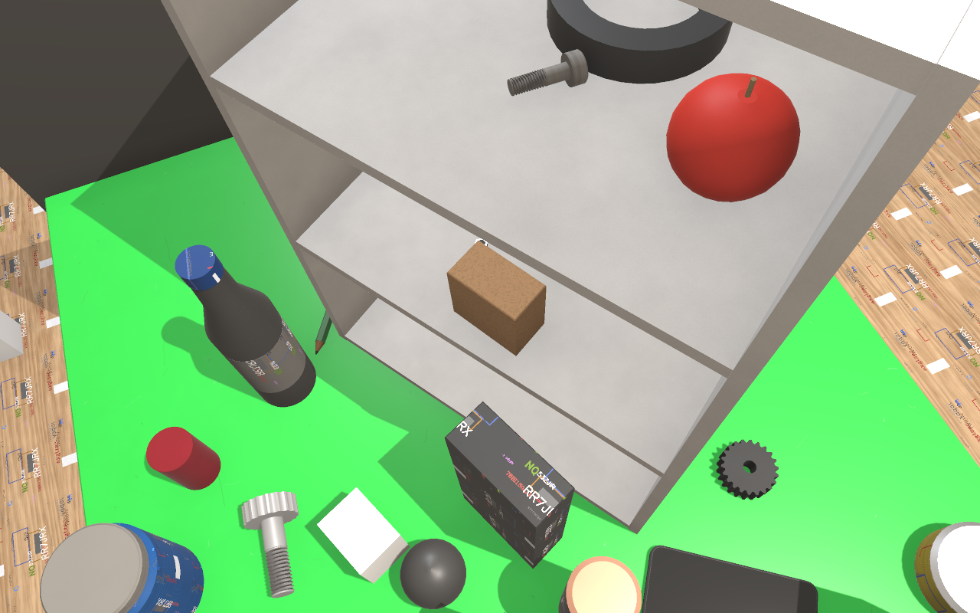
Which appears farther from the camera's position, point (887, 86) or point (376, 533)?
point (376, 533)

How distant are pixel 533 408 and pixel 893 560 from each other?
34.4 centimetres

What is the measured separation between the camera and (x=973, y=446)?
1.500 m

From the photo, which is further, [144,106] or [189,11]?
[144,106]

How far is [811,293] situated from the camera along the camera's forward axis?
246mm

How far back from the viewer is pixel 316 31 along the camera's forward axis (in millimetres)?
436

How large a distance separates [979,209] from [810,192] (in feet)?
5.858

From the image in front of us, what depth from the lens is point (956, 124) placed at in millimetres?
1910

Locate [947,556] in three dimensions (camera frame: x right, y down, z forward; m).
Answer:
(0.382, 0.208, 0.588)

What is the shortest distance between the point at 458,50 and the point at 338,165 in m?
0.189

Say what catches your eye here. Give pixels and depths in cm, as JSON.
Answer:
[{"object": "block", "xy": [363, 535], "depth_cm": 59.3}, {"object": "box", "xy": [497, 297], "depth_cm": 47.9}]

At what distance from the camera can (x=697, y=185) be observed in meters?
0.340

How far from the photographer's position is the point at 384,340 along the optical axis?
73.3cm

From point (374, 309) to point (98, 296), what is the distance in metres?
0.315

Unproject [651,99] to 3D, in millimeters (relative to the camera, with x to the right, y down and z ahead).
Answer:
(91, -117, 398)

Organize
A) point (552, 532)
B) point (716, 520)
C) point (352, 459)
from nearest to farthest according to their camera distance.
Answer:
1. point (552, 532)
2. point (716, 520)
3. point (352, 459)

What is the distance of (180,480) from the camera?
64.5 cm

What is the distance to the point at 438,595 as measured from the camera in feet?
1.900
